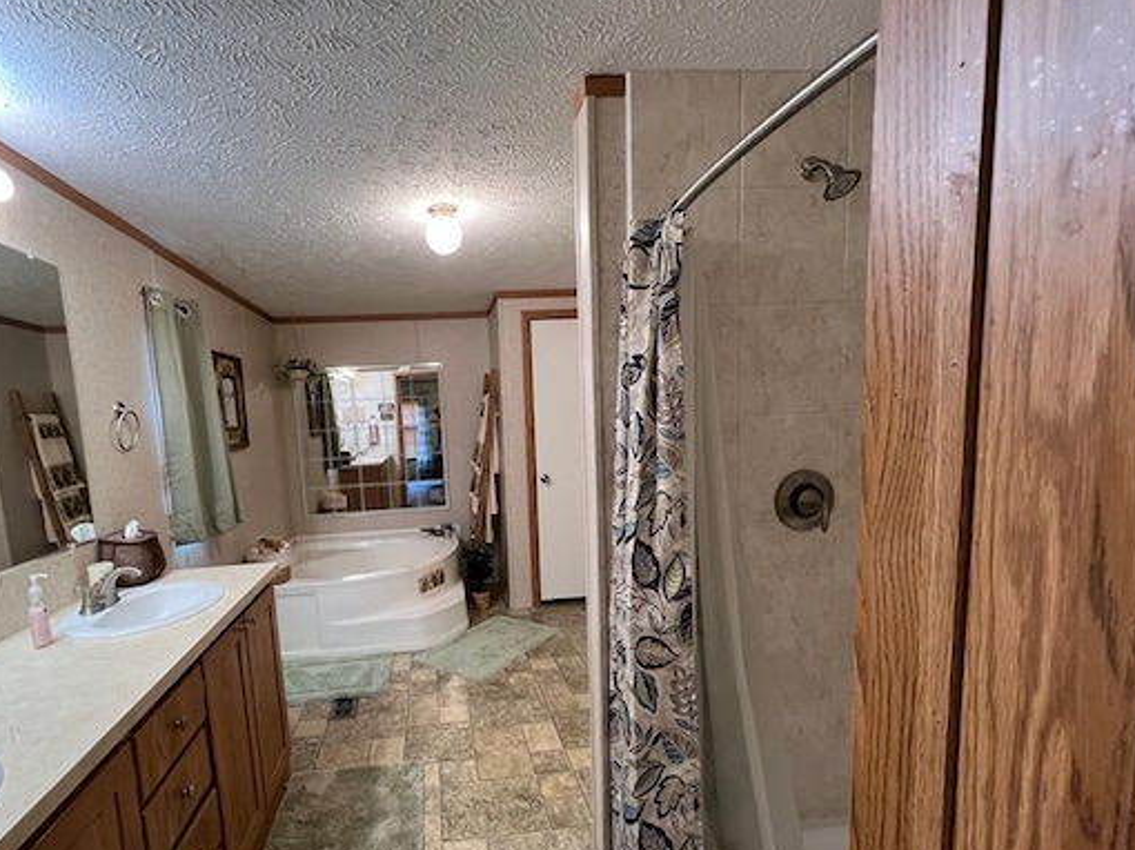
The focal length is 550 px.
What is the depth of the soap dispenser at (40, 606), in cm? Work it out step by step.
Opposite edges: (34, 574), (43, 648)
Actual size ≈ 19.7 cm
Size in pixels = √((43 − 34)² + (648 − 574)²) = 75 px
Distance = focal length × actual size / size in pixels = 550 × 19.7 / 75 = 144.5 cm
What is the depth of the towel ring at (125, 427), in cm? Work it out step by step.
Opposite edges: (123, 402), (123, 453)
Actual size ≈ 19.9 cm
Size in pixels = 453 − 402 = 51 px
Distance = focal length × actual size / size in pixels = 550 × 19.9 / 51 = 214.6 cm
